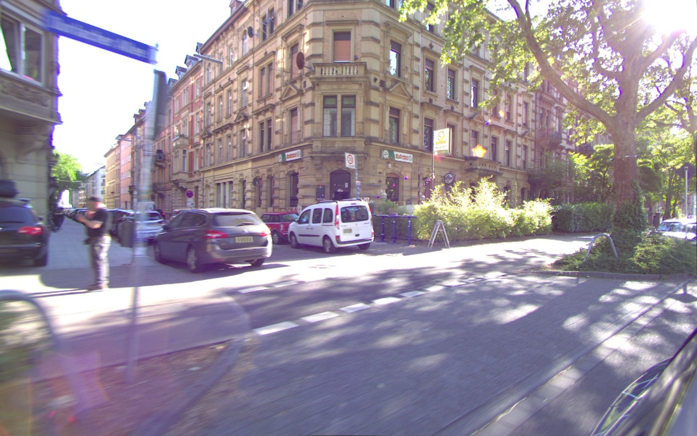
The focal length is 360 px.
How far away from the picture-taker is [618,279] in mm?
8130

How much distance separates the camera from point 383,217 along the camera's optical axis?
53.3 ft

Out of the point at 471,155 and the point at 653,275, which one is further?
the point at 471,155

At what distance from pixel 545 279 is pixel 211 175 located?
30.6m

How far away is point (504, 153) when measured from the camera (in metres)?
30.1

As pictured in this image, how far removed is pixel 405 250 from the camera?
41.8 feet

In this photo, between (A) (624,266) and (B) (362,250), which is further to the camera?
(B) (362,250)

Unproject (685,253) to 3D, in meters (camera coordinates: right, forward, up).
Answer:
(8.96, 9.46, -1.01)

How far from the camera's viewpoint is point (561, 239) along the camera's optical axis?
19.0 m

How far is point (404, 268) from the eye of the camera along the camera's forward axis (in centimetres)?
867

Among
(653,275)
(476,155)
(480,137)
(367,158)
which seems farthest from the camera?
(480,137)

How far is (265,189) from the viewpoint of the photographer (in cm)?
2500

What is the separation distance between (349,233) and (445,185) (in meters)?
14.5

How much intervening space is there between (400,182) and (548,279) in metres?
14.7

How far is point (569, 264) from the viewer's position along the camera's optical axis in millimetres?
9123

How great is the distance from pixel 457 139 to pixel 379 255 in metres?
17.3

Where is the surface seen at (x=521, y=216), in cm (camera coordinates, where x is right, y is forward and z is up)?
(951, 1932, -13)

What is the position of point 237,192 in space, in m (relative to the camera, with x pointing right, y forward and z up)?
(-8.43, 28.63, 1.62)

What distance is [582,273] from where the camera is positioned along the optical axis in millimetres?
8672

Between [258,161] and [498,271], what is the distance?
20.5 meters

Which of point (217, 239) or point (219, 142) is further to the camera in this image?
point (219, 142)

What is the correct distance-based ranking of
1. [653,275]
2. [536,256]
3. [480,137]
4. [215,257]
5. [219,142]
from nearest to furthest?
[215,257]
[653,275]
[536,256]
[480,137]
[219,142]

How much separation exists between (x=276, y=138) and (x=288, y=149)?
194 cm
